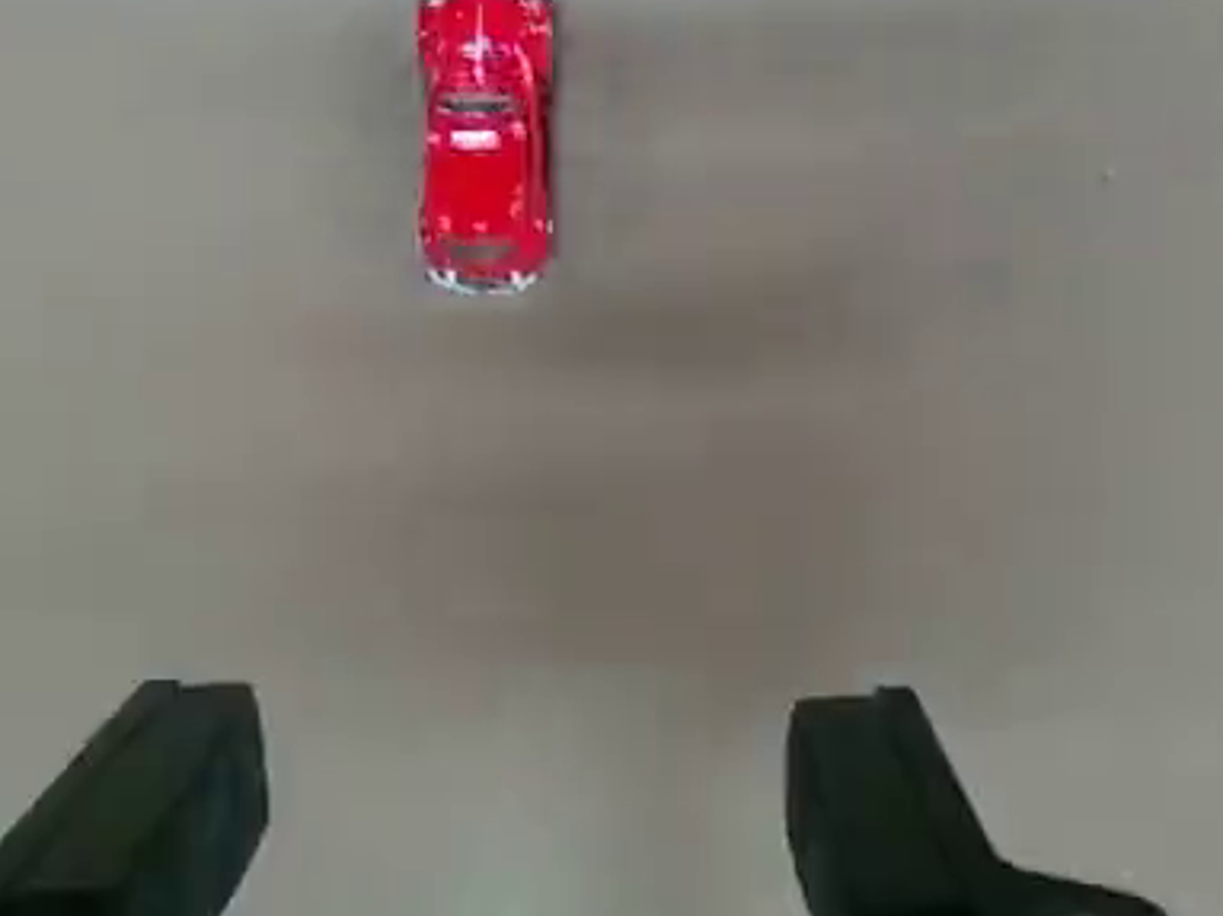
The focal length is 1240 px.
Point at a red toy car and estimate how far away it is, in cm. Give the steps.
Location: (486, 14)
Opposite edges: (426, 129), (550, 129)
Size in the image = 550 - 426 = 124 px
Real size ≈ 4.2 cm
Depth = focal length * real size / size in the image = 1240 * 4.2 / 124 = 42.0 cm
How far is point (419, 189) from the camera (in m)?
0.453
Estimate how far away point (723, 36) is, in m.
0.429
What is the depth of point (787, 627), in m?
0.519
